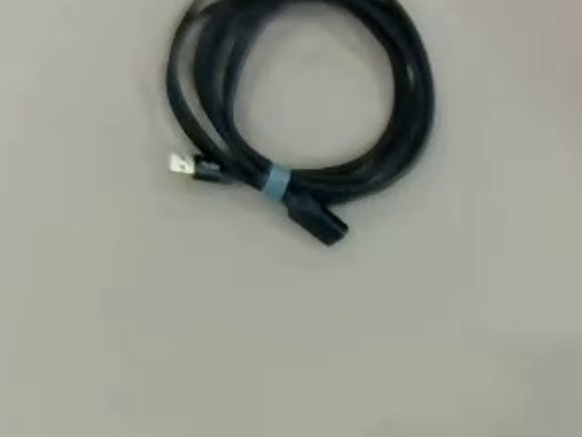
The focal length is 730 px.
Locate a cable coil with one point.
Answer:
(303, 99)

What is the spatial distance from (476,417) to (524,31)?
237 millimetres

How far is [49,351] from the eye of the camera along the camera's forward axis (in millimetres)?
380

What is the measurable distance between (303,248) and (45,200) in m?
0.14

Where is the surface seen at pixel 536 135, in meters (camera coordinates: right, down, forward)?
(0.146, -0.053, 0.422)

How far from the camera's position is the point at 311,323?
400 millimetres

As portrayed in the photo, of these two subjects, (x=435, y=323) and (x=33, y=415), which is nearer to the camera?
(x=33, y=415)

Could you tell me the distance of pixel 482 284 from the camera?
415 mm

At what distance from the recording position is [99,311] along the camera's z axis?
0.39 meters

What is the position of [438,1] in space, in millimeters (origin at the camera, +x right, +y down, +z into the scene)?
(85, -131, 416)

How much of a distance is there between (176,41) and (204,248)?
11.3 centimetres

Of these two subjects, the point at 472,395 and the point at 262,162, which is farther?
the point at 472,395

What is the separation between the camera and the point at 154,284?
15.33 inches

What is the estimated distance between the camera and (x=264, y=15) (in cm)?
39.1

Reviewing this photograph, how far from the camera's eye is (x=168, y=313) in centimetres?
39.0

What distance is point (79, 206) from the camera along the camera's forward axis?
15.15 inches

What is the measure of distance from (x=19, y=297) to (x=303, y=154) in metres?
0.17

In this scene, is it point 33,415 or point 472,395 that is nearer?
point 33,415
